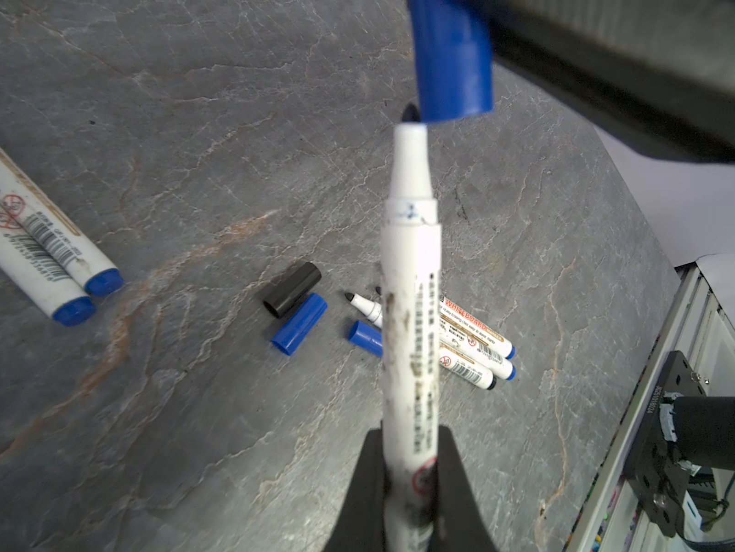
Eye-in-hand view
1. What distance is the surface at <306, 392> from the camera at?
18.1 cm
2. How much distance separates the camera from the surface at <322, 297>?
20.0 cm
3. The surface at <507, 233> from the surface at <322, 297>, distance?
19.3 cm
